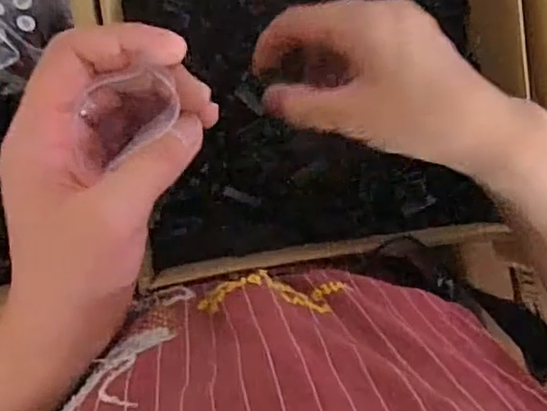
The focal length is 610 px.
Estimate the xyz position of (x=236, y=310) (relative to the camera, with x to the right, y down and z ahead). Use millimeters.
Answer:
(-15, 42, 250)

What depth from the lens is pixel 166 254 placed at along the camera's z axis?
0.375 meters

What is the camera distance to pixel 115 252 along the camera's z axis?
24.1cm

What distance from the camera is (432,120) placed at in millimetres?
301

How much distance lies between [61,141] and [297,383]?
0.131 meters

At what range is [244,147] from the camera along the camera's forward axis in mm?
412

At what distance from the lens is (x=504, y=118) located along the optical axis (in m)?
0.298

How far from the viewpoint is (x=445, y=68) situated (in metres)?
0.295

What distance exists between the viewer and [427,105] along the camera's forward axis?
30.0 centimetres

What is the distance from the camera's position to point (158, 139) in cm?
25.6

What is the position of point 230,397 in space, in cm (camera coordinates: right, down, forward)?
(-1.4, 6.4, 20.8)

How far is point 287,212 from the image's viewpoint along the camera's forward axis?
1.310 feet

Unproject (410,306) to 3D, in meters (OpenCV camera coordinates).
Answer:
(0.063, 0.046, 0.281)
